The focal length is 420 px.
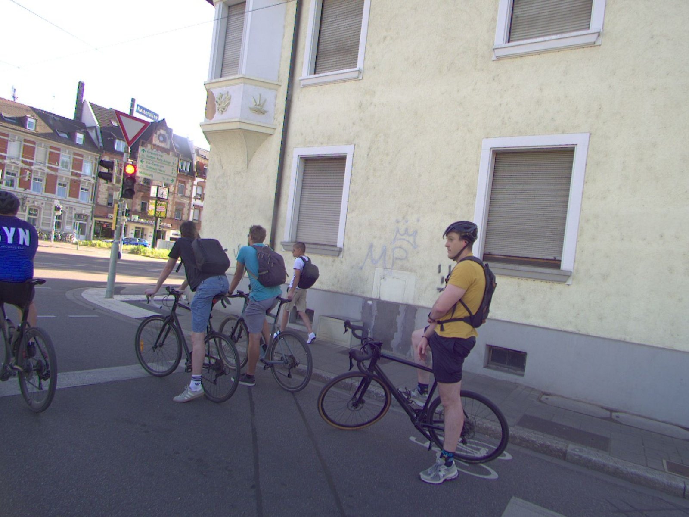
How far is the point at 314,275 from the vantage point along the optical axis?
23.7 ft

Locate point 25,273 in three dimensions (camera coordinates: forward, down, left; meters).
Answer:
(3.72, 0.12, 2.67)

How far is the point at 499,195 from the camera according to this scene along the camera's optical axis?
672 cm

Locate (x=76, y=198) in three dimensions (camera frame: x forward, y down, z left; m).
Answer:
(54.84, -7.11, 33.11)

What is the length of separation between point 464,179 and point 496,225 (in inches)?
34.8

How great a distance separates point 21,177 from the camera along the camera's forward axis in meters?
50.2

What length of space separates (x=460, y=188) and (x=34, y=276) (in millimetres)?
5652

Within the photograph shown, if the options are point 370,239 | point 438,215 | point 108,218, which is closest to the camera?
point 438,215

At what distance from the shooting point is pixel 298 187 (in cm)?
896

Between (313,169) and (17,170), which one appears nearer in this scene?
(313,169)

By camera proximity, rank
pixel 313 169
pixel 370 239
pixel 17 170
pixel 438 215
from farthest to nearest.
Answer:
pixel 17 170, pixel 313 169, pixel 370 239, pixel 438 215

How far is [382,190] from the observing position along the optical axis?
7.74m

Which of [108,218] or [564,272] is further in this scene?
[108,218]

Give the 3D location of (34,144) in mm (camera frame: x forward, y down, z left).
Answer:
(50934, -12516, 35357)

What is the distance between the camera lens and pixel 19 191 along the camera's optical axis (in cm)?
5007

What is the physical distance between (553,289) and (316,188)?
4930mm

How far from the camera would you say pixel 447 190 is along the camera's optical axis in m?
7.05

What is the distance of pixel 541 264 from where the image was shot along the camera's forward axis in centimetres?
628

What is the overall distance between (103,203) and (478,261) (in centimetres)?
6348

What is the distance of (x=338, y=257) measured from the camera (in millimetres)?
8209

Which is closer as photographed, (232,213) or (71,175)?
(232,213)

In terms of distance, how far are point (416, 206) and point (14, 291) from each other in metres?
5.53

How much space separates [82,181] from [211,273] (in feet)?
198
